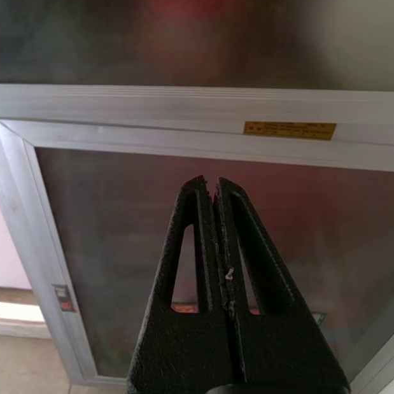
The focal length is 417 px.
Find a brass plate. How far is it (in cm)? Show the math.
Pixel: (289, 129)
Edge pixels: (243, 129), (334, 131)
Apparent span = sqrt((334 - 243)^2 + (131 - 129)^2) = 91 px
Real span: about 8.9 cm
Distance = focal length * real span / apparent span = 417 * 8.9 / 91 = 40.8 cm
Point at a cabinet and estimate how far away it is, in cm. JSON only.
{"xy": [277, 108], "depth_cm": 39.4}
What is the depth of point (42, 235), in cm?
57.7
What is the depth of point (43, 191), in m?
0.515
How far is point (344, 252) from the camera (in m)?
0.546
